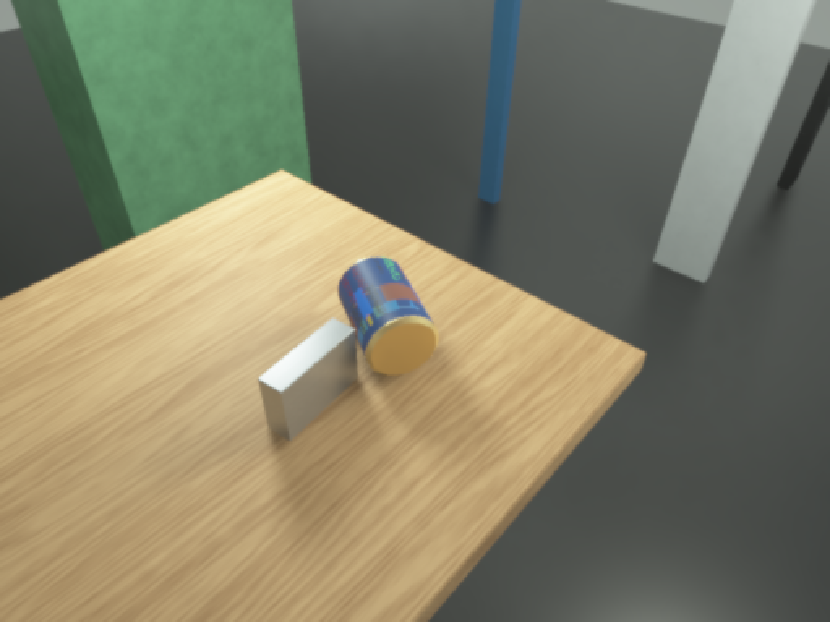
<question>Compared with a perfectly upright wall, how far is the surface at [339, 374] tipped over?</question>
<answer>0°</answer>
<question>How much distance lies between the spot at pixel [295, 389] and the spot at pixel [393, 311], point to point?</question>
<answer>12 centimeters</answer>
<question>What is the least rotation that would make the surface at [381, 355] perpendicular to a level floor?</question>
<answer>0°</answer>
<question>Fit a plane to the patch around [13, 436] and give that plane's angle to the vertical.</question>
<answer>90°</answer>
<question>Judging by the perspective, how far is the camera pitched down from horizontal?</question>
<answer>41°</answer>
